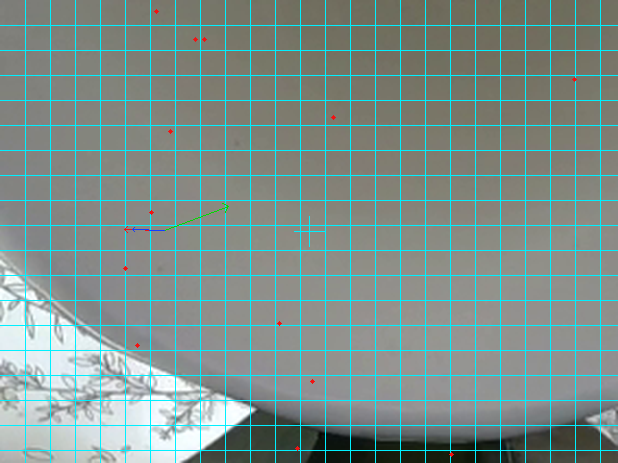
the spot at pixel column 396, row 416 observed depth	81 mm
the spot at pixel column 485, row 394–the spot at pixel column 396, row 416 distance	9 mm
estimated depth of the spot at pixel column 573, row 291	79 mm
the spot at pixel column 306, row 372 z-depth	82 mm
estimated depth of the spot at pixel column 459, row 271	84 mm
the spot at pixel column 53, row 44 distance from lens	81 mm
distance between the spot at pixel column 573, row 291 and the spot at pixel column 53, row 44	53 mm
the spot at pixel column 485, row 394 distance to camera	79 mm
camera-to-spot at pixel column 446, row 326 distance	83 mm
